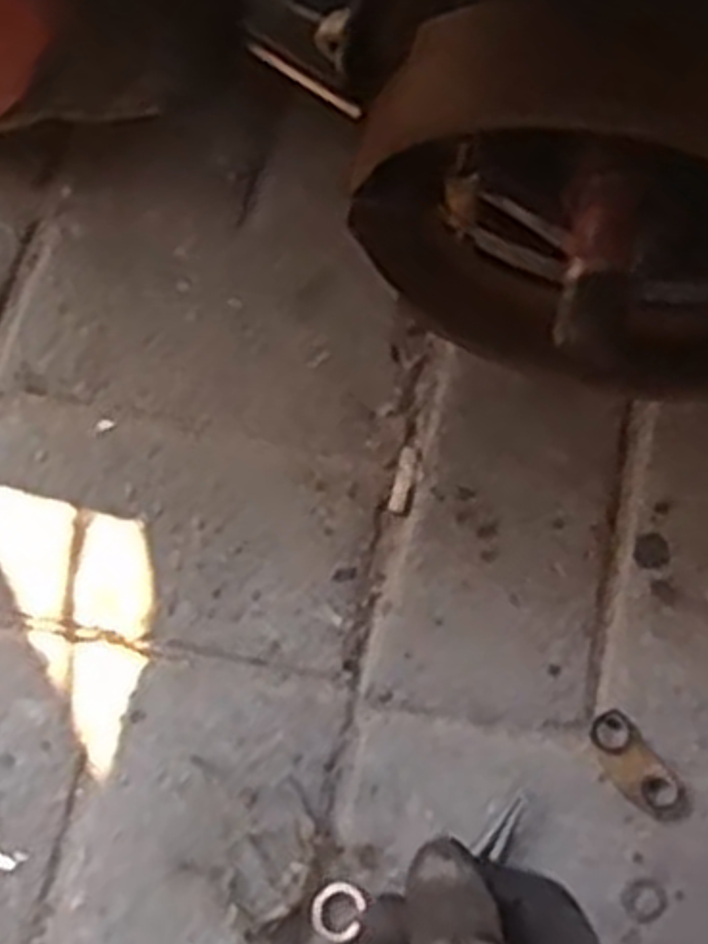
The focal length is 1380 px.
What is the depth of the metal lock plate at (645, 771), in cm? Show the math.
Edges: (593, 717), (678, 820)
Real size ≈ 5.5 cm
Size in pixels = sqrt((678 - 593)^2 + (820 - 717)^2) = 134 px
Distance = focal length * real size / size in pixels = 1380 * 5.5 / 134 = 56.6 cm
